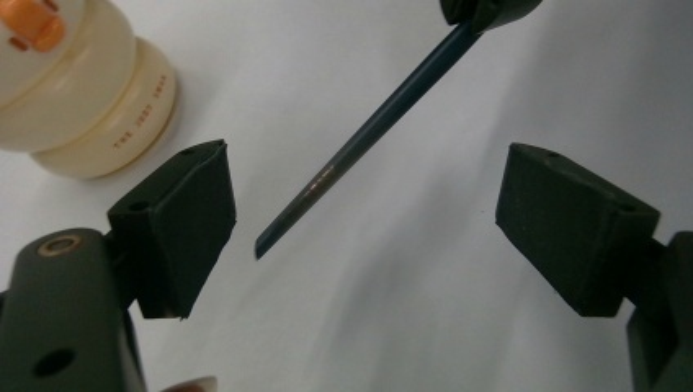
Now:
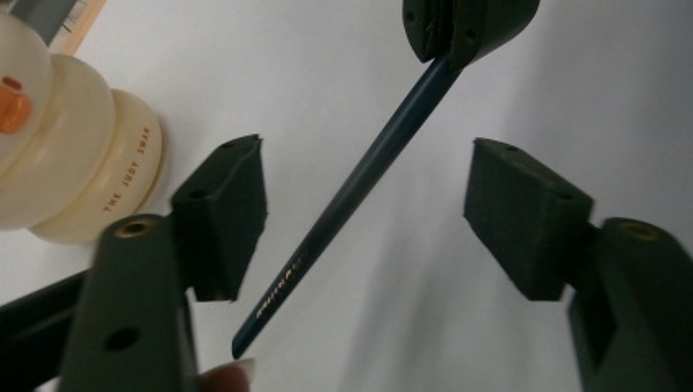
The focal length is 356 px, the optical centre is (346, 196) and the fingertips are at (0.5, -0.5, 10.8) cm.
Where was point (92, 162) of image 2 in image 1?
[110, 97]
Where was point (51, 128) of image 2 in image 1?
[77, 56]
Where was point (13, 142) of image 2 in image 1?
[43, 61]
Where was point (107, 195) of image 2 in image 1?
[118, 132]
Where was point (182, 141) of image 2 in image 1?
[194, 95]
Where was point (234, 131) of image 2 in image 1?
[246, 92]
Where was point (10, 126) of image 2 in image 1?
[43, 44]
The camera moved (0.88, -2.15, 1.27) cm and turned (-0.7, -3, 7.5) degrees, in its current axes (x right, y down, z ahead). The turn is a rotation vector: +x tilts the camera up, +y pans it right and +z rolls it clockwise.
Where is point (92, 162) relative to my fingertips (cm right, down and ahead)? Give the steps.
Match in image 1: (110, 97)
Lens distortion: small
Without the rotation = (110, 97) rotated by (0.7, 3, -7.5) degrees = (125, 125)
Shift in y = 125 - 162 = -37 px
Pixels from centre = 125 - 196 = -71 px
Depth = (focal length · move down - pixels from centre · move ahead) / shift = (356 · (-2.15) - (-71) · 1.27) / (-37) = (-765.4 - (-90.17)) / (-37) = -675.23 / (-37) = 18.2 cm
Right of the camera ≈ -13.2 cm
Down from the camera ≈ -1.8 cm
From the fingertips = (right, down, depth) - fingertips = (-13.2, -1.8, 18.2) - (0.5, -0.5, 10.8) = (-13.7, -1.3, 7.4) cm
Would the fingertips close on that exact spot? no
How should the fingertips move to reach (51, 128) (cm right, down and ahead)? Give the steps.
Match in image 1: (77, 56)
Lens distortion: small
Without the rotation = (77, 56) rotated by (0.7, 3, -7.5) degrees = (89, 90)
Shift in x = 89 - 51 = 38 px
Pixels from centre = 89 - 346 = -257 px
Depth = (focal length · move right - pixels from centre · move ahead) / shift = (356 · 0.88 - (-257) · 1.27) / 38 = (313.28 - (-326.39)) / 38 = 639.67 / 38 = 16.8 cm
Right of the camera ≈ -14.1 cm
Down from the camera ≈ -3.3 cm
From the fingertips = (right, down, depth) - fingertips = (-14.1, -3.3, 16.8) - (0.5, -0.5, 10.8) = (-14.6, -2.8, 6.0) cm
Would the fingertips close on that exact spot? no
